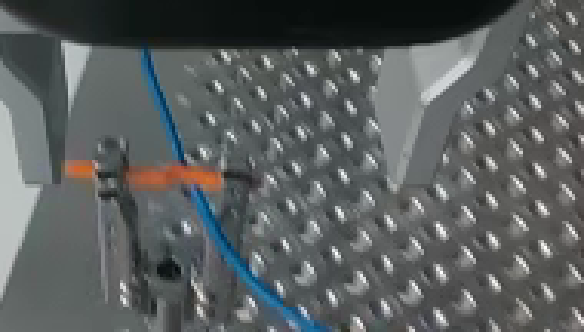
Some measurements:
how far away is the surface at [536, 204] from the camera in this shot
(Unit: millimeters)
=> 405
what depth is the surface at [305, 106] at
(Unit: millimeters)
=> 423
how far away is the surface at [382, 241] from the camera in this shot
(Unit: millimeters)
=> 383
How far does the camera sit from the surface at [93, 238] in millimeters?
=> 367
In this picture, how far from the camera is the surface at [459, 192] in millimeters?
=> 402
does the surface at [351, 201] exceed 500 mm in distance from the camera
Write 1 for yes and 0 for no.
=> 0
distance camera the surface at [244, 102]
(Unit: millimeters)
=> 419
